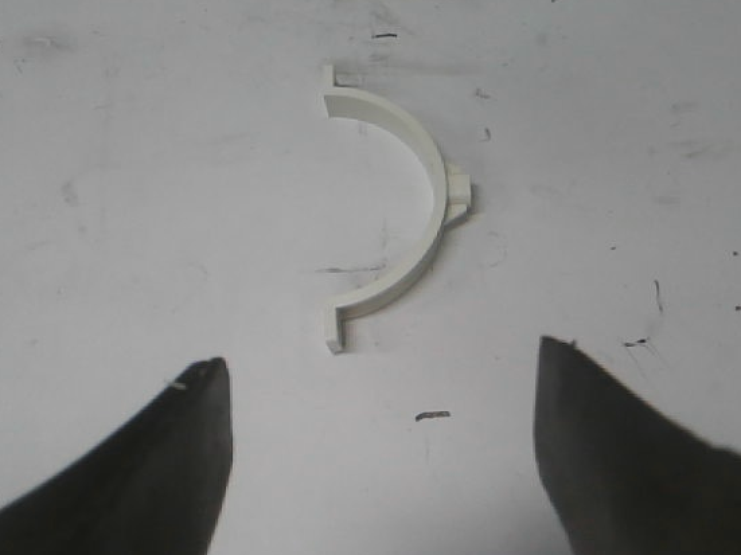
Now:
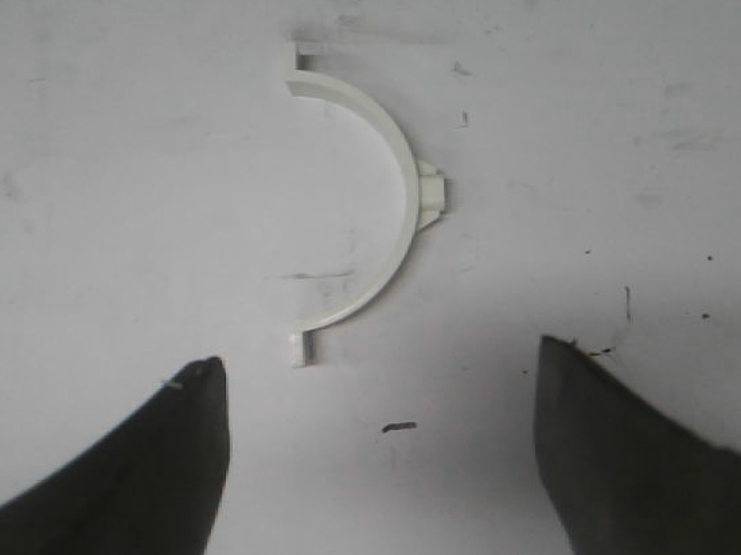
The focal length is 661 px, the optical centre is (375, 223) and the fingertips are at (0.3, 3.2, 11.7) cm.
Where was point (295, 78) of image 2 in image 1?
[334, 93]
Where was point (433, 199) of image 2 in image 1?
[461, 192]
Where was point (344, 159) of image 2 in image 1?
[377, 168]
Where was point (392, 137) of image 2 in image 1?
[420, 148]
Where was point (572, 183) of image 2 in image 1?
[592, 187]
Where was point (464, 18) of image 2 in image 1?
[483, 53]
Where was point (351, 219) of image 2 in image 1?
[382, 219]
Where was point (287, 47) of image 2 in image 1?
[325, 69]
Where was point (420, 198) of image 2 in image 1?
[448, 193]
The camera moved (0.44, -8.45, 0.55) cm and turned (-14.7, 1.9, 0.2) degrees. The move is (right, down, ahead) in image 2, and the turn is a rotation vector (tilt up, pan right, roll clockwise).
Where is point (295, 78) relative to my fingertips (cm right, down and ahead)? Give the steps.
Same point in image 1: (334, 93)
Lens distortion: small
With the camera's turn undone = (334, 93) rotated by (14.7, -1.9, -0.2) degrees = (306, -97)
Shift in y = -97 − 78 = -175 px
Pixels from centre = -97 − 223 = -320 px
Depth = (focal length × move down − pixels from centre × move ahead) ÷ shift = (661 × (-8.45) − (-320) × 0.55) ÷ (-175) = (-5585.45 − (-176)) ÷ (-175) = -5409.45 ÷ (-175) = 30.9 cm
Right of the camera = (x − centre x) × depth ÷ focal length = (295 − 375) × 30.9 ÷ 661 = -3.7 cm
Down from the camera = (y − centre y) × depth ÷ focal length = (78 − 223) × 30.9 ÷ 661 = -6.8 cm
Offset = (right, down, depth) − fingertips = (-3.7, -6.8, 30.9) − (0.3, 3.2, 11.7) = (-4.0, -10.0, 19.2) cm
If I closed now, would that point be between the fingertips? no
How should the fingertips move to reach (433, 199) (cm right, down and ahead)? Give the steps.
Same point in image 1: (461, 192)
Lens distortion: small
With the camera's turn undone = (461, 192) rotated by (14.7, -1.9, -0.2) degrees = (442, 16)
Shift in y = 16 − 199 = -183 px
Pixels from centre = 16 − 223 = -207 px
Depth = (focal length × move down − pixels from centre × move ahead) ÷ shift = (661 × (-8.45) − (-207) × 0.55) ÷ (-183) = (-5585.45 − (-113.85)) ÷ (-183) = -5471.6 ÷ (-183) = 29.9 cm
Right of the camera = (x − centre x) × depth ÷ focal length = (433 − 375) × 29.9 ÷ 661 = 2.6 cm
Down from the camera = (y − centre y) × depth ÷ focal length = (199 − 223) × 29.9 ÷ 661 = -1.1 cm
Offset = (right, down, depth) − fingertips = (2.6, -1.1, 29.9) − (0.3, 3.2, 11.7) = (2.3, -4.3, 18.2) cm
If I closed now, would that point be between the fingertips? no
